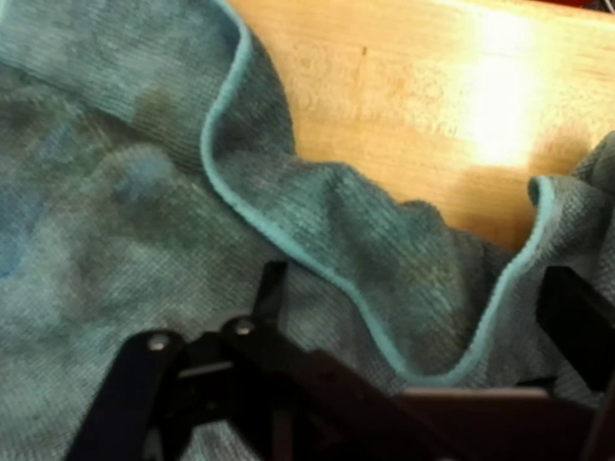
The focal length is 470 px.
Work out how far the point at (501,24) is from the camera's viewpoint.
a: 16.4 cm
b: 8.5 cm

a

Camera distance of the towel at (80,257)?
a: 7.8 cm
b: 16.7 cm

b

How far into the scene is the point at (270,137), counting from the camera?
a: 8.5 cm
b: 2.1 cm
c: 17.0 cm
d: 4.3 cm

c

